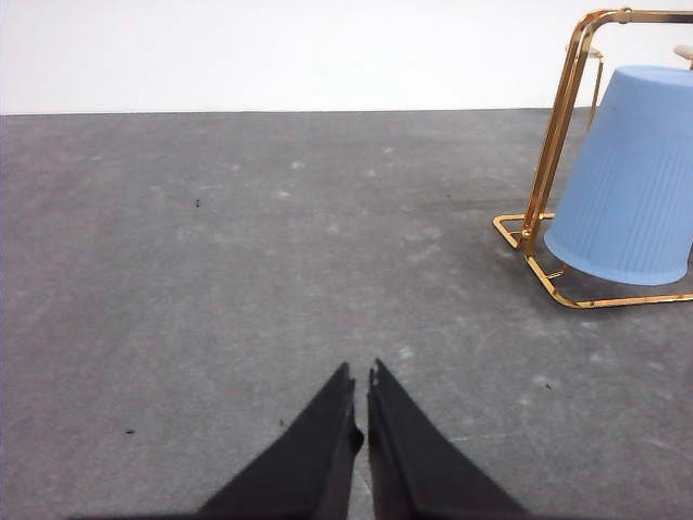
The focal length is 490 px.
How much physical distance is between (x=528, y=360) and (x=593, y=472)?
0.241 feet

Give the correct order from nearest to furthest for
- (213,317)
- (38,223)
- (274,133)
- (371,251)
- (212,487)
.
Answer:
1. (212,487)
2. (213,317)
3. (371,251)
4. (38,223)
5. (274,133)

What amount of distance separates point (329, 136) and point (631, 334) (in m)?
0.416

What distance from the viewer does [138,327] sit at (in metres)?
0.309

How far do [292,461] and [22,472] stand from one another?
0.209 m

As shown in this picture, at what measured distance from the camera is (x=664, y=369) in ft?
0.933

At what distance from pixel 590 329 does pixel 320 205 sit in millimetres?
248

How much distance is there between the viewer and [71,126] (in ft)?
2.030

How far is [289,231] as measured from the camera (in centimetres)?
41.3

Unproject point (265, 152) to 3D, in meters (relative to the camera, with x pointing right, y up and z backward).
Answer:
(-0.091, 0.121, -0.561)

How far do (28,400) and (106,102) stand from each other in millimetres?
510

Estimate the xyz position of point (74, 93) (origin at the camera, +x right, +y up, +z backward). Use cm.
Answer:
(-34.9, 21.5, -64.9)

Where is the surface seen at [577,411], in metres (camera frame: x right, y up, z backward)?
(0.122, -0.080, -0.259)

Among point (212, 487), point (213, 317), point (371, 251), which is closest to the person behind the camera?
point (212, 487)

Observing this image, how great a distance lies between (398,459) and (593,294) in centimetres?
31.1

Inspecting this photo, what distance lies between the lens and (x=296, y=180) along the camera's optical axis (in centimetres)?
50.1

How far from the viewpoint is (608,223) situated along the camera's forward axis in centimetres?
28.0

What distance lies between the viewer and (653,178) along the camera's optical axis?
26.0 centimetres

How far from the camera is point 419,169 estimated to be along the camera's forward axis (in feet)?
1.748

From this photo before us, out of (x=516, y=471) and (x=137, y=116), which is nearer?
(x=516, y=471)

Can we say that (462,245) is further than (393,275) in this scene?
Yes

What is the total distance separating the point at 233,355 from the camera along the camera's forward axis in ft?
0.953

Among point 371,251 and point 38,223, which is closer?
point 371,251
